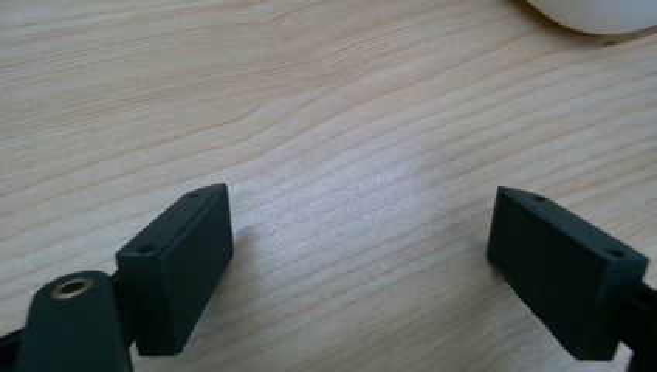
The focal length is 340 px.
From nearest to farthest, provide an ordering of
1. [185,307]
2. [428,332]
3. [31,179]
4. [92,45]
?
[185,307], [428,332], [31,179], [92,45]

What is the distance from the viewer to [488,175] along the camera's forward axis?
0.403 ft

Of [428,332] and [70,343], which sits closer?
[70,343]

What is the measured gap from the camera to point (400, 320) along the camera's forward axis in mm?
101

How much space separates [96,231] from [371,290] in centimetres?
9.2

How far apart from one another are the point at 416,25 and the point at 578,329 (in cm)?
14.0

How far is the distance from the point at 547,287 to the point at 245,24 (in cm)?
15.5

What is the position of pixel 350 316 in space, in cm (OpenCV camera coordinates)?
(0.7, 4.0, 10.1)

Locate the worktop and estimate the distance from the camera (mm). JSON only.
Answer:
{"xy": [310, 99], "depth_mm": 137}

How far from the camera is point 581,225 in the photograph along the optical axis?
0.069m

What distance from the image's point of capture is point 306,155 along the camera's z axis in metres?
0.126

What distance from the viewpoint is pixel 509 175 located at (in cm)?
12.3

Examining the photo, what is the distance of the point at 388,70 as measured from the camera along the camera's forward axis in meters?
0.145

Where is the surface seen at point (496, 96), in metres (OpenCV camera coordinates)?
(0.071, -0.037, 0.139)

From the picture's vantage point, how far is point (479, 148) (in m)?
0.128

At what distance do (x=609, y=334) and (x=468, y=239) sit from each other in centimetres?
5.2

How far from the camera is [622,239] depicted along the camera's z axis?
0.368ft

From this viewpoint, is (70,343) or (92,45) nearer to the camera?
(70,343)
